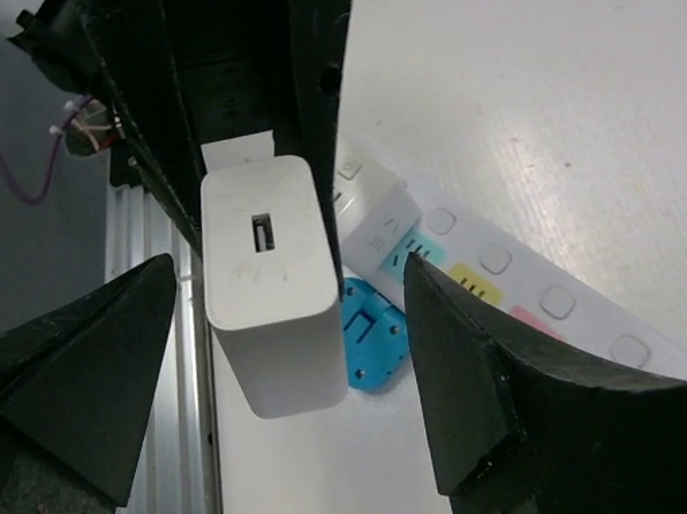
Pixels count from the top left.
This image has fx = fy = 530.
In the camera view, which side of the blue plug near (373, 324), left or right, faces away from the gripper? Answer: right
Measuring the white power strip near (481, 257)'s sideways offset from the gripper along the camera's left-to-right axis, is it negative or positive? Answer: positive
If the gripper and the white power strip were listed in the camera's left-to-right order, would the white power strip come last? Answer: yes
